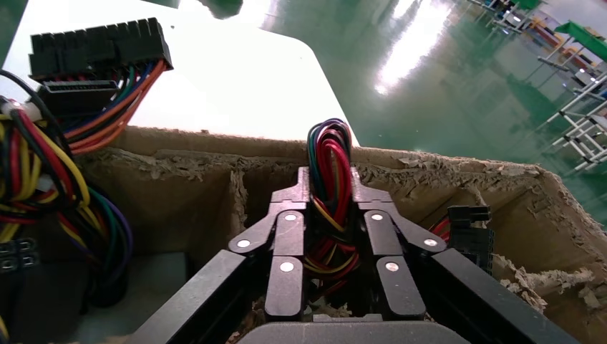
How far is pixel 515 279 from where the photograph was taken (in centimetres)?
19.9

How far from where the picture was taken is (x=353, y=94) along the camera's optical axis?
2.157 metres

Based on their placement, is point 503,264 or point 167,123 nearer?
point 503,264

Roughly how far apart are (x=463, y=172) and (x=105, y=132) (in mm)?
224

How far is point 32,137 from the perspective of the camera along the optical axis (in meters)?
0.095

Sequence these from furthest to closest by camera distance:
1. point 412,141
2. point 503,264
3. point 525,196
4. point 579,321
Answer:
point 412,141 → point 525,196 → point 579,321 → point 503,264

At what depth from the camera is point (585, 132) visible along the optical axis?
10.052ft

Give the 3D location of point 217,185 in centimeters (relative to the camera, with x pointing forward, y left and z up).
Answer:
(16.0, 4.5, -0.5)

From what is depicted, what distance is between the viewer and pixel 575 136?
3127 millimetres

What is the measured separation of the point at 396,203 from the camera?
0.228 meters

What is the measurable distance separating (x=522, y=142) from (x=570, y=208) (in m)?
3.254

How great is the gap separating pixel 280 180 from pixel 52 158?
0.334ft

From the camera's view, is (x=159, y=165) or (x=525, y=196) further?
(x=525, y=196)

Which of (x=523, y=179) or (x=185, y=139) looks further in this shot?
(x=523, y=179)

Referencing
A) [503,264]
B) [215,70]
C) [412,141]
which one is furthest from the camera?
[412,141]

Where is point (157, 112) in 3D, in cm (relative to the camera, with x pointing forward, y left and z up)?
(47.6, 22.6, 9.7)

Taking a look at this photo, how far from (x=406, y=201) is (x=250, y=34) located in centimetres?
64.4

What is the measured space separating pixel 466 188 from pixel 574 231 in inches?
3.97

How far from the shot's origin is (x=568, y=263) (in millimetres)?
249

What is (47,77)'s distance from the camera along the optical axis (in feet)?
0.396

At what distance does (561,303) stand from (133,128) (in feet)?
1.056

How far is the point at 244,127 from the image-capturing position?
0.530 meters

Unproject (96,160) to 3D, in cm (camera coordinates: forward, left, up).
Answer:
(12.8, 8.6, 0.6)
